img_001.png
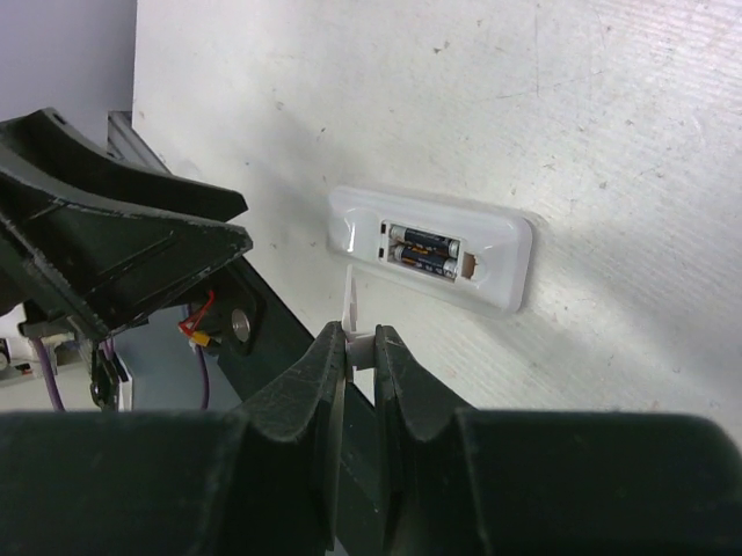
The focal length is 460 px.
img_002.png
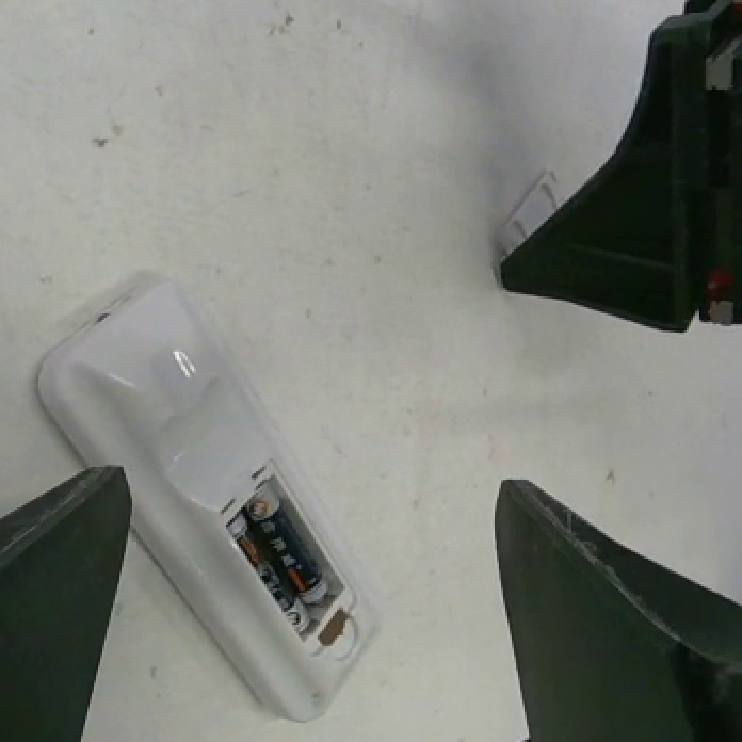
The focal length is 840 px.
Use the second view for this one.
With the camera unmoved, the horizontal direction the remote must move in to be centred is right.
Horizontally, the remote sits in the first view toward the right.
